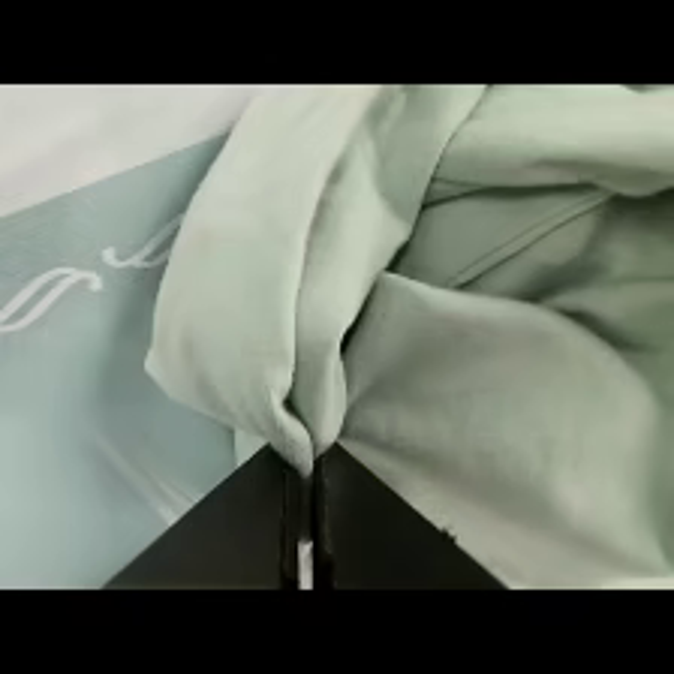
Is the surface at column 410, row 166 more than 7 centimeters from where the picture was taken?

Yes

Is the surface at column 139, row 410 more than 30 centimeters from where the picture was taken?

No

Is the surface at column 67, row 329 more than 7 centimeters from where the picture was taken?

Yes

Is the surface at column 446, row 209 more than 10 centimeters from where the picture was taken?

Yes

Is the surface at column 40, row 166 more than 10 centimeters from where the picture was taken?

Yes

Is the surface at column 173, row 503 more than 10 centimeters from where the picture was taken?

Yes

